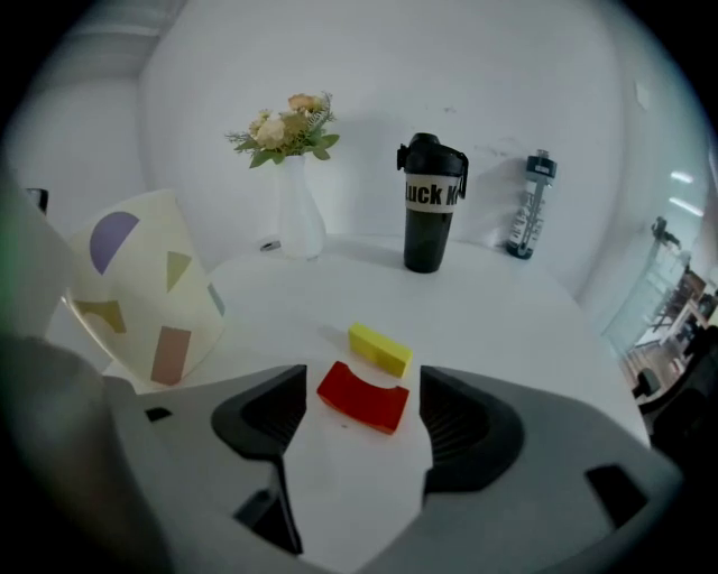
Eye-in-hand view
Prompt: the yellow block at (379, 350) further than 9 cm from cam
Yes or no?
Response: Yes

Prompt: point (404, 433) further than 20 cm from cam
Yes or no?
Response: No

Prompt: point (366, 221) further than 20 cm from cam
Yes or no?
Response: Yes

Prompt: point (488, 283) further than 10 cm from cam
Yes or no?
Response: Yes

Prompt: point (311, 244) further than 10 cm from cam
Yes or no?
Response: Yes

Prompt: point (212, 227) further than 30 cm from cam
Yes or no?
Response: Yes

